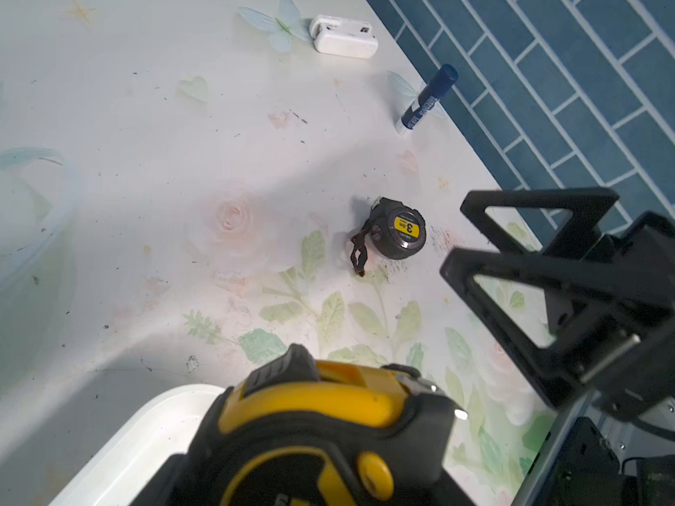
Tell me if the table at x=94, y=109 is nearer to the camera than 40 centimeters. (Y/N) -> Y
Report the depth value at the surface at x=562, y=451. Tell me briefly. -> 40.9 centimeters from the camera.
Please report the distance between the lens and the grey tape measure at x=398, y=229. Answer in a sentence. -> Its depth is about 37.2 centimeters.
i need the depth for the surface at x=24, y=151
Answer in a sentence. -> The camera is 25.3 centimeters from the surface at x=24, y=151.
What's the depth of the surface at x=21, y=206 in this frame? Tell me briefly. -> Maybe 23.7 centimeters.
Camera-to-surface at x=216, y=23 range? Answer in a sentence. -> The depth is 41.2 centimeters.
